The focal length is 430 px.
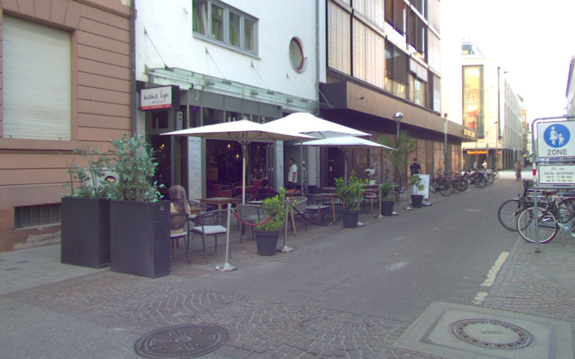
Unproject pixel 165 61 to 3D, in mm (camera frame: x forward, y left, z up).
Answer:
(10616, 2949, 2791)

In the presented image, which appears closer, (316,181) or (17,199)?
(17,199)

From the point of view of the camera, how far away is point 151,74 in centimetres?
1018

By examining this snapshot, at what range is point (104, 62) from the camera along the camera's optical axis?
9.25m

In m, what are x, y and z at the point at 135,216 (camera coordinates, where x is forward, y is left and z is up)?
(6.04, 2.05, -0.48)

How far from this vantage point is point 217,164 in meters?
19.8

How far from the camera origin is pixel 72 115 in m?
8.84

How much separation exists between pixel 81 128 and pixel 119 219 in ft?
11.5

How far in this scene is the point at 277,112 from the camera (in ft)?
48.6

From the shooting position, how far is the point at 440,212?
14110 mm

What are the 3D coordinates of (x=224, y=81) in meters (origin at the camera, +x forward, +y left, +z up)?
(11.27, 1.63, 2.51)

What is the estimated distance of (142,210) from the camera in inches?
235

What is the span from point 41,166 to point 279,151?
7.95 m

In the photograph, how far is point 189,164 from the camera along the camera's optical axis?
11.4 metres

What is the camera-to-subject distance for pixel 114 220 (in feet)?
20.7

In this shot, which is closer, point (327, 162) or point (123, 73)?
point (123, 73)

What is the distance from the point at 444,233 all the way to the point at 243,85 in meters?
7.27

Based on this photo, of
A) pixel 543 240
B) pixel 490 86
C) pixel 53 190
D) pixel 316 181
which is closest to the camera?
pixel 543 240

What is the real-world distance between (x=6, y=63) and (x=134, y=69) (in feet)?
7.95

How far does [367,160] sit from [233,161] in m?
6.93

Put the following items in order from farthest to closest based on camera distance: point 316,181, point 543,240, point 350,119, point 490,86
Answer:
point 490,86 > point 350,119 > point 316,181 > point 543,240

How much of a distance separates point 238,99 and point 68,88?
513 centimetres

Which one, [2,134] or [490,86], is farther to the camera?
[490,86]
